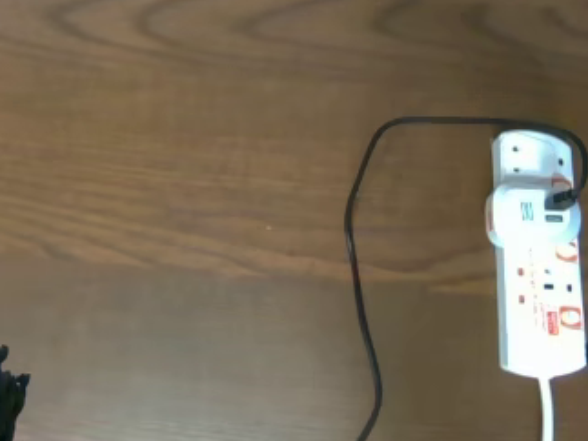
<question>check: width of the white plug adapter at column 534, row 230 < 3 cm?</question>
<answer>No.</answer>
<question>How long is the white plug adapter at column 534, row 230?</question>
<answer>Around 20.4 cm.</answer>
